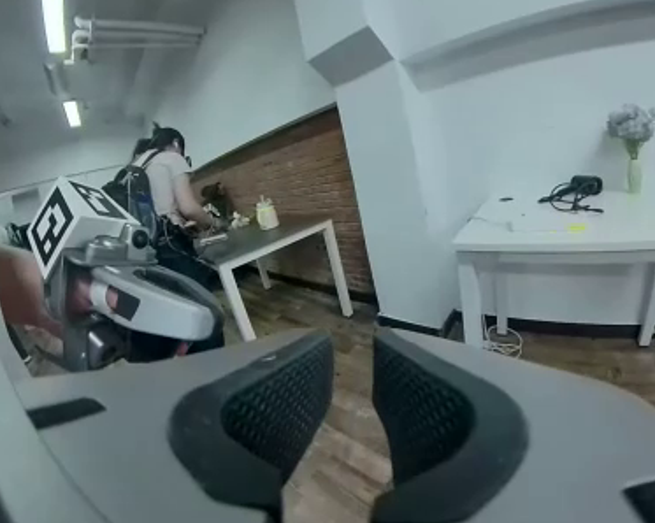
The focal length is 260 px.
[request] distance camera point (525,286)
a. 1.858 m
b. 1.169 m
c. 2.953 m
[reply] b. 1.169 m
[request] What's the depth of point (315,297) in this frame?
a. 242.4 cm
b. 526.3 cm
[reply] a. 242.4 cm
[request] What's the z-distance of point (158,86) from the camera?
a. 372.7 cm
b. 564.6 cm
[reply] a. 372.7 cm
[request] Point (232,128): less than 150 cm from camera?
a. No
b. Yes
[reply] a. No
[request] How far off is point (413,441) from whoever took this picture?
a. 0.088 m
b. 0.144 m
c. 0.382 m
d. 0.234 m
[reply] a. 0.088 m
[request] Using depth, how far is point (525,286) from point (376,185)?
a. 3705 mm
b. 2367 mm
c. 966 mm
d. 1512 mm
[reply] c. 966 mm
